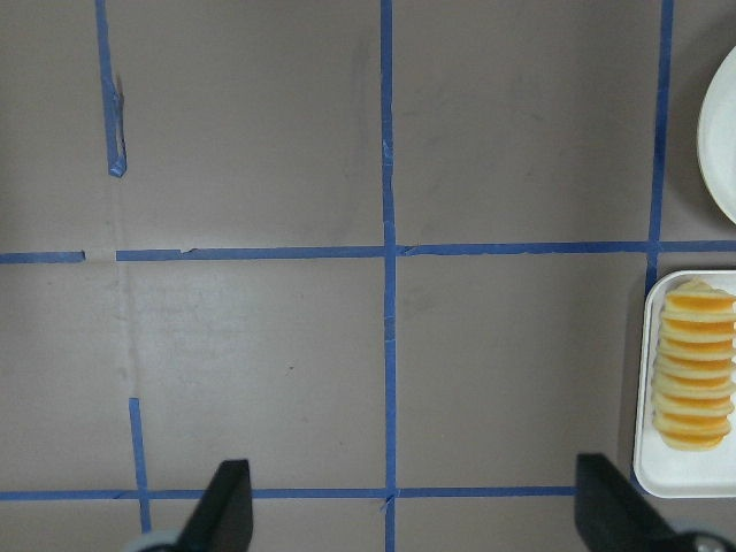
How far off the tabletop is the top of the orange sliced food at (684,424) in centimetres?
4.0 cm
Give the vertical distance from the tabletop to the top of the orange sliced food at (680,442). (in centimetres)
3.8 cm
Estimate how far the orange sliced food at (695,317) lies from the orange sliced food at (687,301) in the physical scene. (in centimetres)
1.5 cm
